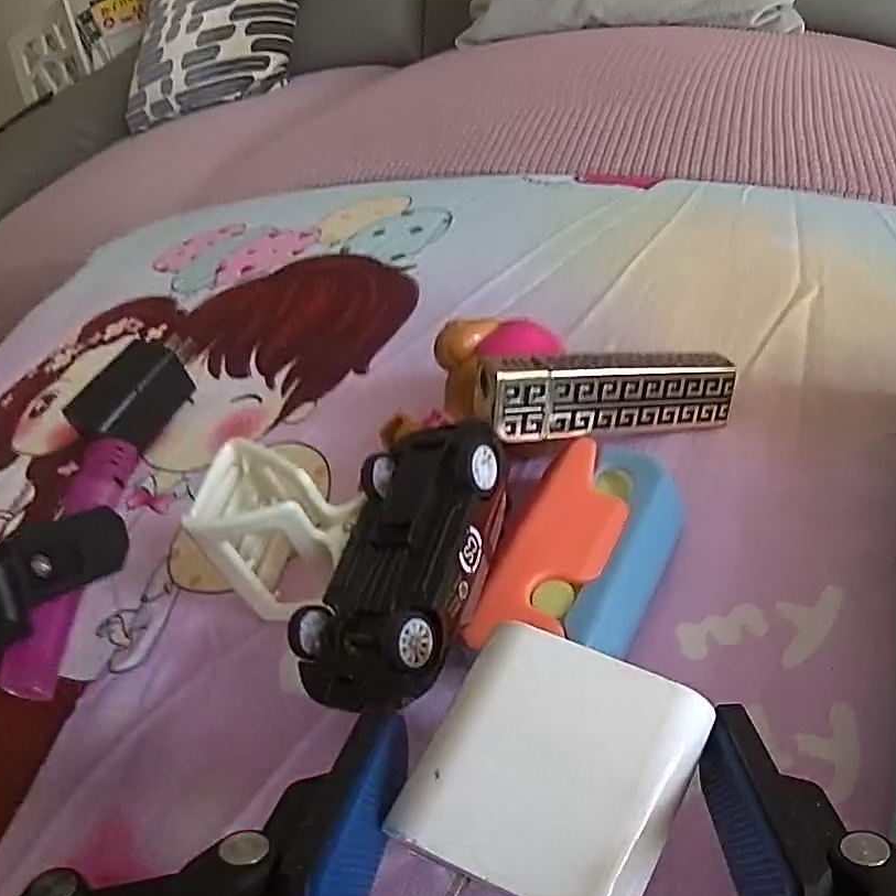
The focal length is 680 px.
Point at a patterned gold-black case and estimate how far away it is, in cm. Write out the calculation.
Pixel: (612, 403)
Edges: (601, 352), (609, 437)
Apparent span = sqrt((609 - 601)**2 + (437 - 352)**2) = 85 px
Real span ~ 2.4 cm
Distance = focal length * real span / apparent span = 680 * 2.4 / 85 = 19.2 cm
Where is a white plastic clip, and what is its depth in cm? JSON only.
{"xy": [254, 525], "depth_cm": 15.3}
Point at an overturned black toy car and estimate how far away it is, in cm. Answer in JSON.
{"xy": [402, 580], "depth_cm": 14.1}
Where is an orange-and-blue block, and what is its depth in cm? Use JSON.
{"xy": [590, 547], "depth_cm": 16.7}
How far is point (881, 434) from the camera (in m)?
0.192
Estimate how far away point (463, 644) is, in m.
0.157
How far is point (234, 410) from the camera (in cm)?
25.5
